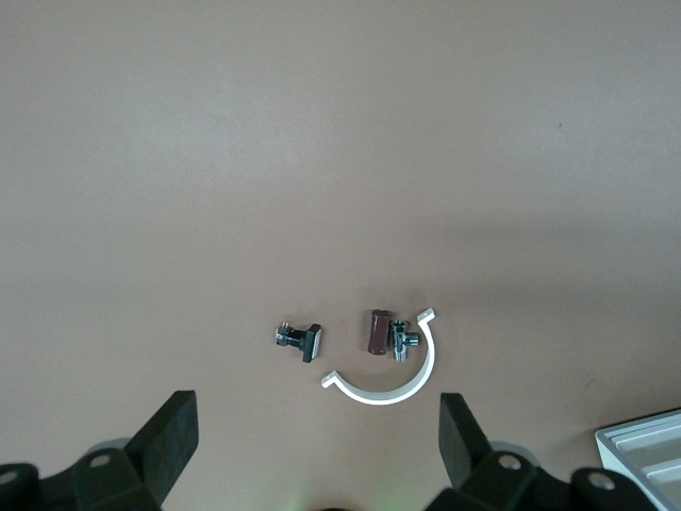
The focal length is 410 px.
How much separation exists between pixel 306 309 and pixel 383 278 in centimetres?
12.3

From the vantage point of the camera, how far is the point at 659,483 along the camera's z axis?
54.2 cm

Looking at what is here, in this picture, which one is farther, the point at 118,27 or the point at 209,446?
the point at 209,446

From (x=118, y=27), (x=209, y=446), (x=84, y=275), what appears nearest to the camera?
(x=118, y=27)

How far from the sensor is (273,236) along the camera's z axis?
1.960ft

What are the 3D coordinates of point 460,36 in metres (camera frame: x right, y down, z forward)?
(0.152, -0.291, 0.533)

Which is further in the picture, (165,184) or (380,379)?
(380,379)

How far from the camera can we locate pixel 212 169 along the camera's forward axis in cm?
58.2

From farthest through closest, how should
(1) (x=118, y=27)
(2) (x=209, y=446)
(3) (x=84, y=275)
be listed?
(2) (x=209, y=446)
(3) (x=84, y=275)
(1) (x=118, y=27)

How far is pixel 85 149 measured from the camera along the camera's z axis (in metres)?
0.583

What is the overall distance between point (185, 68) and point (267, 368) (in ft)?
1.467

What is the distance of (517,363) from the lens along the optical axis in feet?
2.031

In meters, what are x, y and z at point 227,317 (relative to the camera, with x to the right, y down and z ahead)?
(-0.177, 0.088, 0.625)

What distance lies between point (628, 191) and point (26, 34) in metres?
0.847

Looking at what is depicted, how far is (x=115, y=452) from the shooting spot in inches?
4.16

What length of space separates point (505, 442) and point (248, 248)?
0.500 m

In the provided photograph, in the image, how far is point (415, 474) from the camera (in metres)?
0.665

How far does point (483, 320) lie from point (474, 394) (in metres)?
0.119

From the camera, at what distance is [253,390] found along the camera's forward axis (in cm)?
64.7

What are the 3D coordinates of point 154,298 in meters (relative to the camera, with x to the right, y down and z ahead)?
(-0.287, 0.059, 0.625)

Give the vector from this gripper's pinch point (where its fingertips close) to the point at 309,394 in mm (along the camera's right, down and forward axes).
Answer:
(-44, 148, 480)

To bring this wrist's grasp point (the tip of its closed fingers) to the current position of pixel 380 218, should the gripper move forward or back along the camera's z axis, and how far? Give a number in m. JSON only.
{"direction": "forward", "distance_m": 0.421}

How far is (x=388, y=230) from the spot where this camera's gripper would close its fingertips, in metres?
0.443

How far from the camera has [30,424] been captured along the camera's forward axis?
0.677 metres

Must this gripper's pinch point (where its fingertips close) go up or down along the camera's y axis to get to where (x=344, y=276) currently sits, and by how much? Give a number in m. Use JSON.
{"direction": "up", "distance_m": 0.039}

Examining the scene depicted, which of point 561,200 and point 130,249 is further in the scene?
point 130,249

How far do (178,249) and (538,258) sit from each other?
1.717 ft
